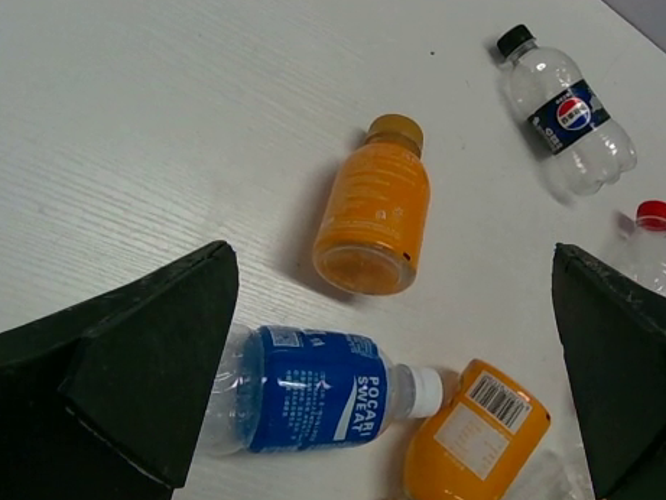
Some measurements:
(1) If you extend the line from the white-capped bottle @ (293, 389) through the dark label @ (572, 113) beyond the dark label @ (572, 113), does it keep heading right or left horizontally?
Solution: Right.
(2) If image x increased to the left instead, would the x of the dark label @ (572, 113) minus the x of the white-capped bottle @ (293, 389) be positive or negative?
Solution: Negative.
(3) If a depth map placed the dark label @ (572, 113) at the distance where the orange bottle @ (370, 237) really is, would the mapped distance for the dark label @ (572, 113) be too high or too low?
Solution: Too low.
(4) Does the white-capped bottle @ (293, 389) miss out on being the less distant of it and the dark label @ (572, 113) from the lens?
Solution: No.
